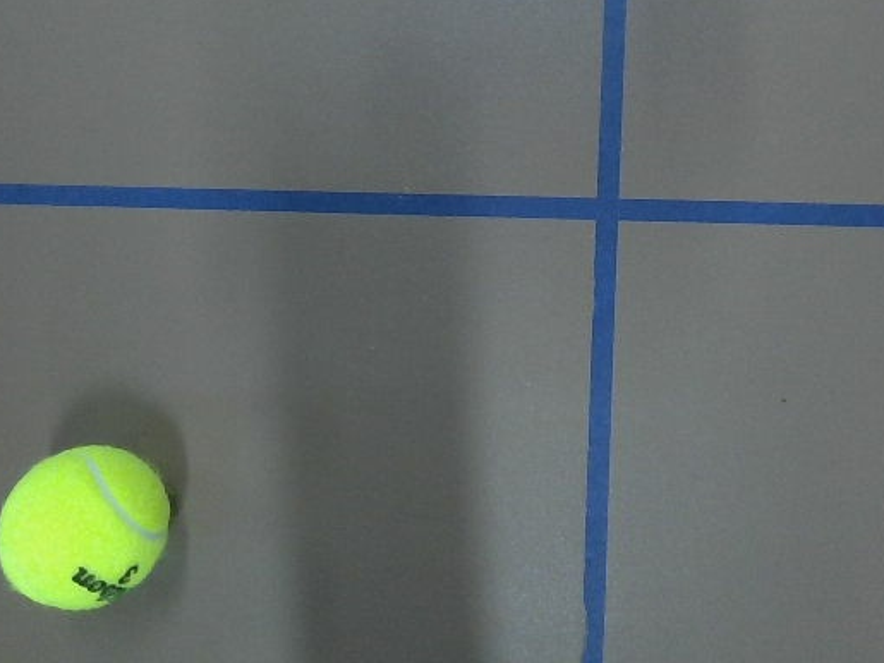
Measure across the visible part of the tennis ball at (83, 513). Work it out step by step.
True size ≈ 6.6 cm
Edge pixels: (83, 447), (83, 608)
Size in pixels = 608 - 447 = 161 px
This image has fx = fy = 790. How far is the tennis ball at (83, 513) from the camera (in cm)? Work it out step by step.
Depth = focal length * true size / size in pixels = 790 * 6.6 / 161 = 32.4 cm
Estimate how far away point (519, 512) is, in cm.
36.9
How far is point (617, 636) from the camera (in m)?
0.366
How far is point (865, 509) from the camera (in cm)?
35.7
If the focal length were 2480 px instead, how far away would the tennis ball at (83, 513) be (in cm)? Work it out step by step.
Depth = focal length * true size / size in pixels = 2480 * 6.6 / 161 = 101.7 cm
